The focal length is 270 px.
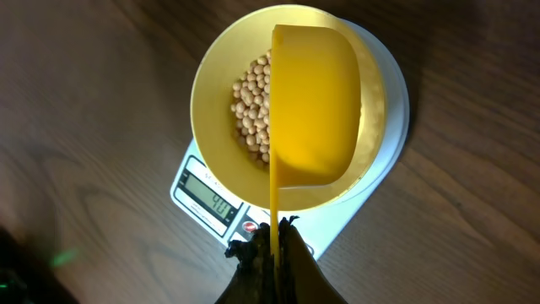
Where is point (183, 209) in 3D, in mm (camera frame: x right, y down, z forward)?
(-84, 60, 275)

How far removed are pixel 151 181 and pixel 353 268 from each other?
0.23 meters

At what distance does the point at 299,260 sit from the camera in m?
0.07

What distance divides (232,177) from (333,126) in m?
0.11

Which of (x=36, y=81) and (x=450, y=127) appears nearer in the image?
(x=450, y=127)

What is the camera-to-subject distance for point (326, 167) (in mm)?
91

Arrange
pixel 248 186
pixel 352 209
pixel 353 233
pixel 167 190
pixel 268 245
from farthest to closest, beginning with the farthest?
pixel 167 190
pixel 353 233
pixel 352 209
pixel 248 186
pixel 268 245

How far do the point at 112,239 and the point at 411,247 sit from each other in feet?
1.09

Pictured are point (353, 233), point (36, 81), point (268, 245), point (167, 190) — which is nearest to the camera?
point (268, 245)

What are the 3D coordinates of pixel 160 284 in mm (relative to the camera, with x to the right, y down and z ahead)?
(-125, 157, 319)

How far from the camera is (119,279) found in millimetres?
343

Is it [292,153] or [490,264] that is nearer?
[292,153]

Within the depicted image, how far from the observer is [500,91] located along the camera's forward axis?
18.7cm

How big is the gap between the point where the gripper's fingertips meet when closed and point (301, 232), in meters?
0.14

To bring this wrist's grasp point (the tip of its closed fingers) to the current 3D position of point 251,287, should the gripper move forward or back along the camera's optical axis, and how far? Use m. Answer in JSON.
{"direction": "back", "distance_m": 0.033}

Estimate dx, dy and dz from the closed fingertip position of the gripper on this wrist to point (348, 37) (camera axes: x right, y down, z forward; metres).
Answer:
(0.042, -0.093, 0.046)

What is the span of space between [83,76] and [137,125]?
9.6 centimetres

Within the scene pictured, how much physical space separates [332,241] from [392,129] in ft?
0.33

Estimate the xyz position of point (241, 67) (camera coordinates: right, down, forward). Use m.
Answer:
(-0.018, -0.058, 0.190)

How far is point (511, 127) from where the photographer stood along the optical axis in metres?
0.19

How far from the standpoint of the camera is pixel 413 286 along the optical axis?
223 mm

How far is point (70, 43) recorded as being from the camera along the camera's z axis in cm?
32.0

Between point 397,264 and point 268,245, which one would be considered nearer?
point 268,245

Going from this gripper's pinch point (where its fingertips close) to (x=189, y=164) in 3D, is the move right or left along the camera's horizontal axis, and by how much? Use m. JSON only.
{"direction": "left", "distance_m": 0.073}

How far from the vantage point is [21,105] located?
365 millimetres

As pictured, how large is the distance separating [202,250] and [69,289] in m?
0.24

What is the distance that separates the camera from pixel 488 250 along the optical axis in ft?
0.66
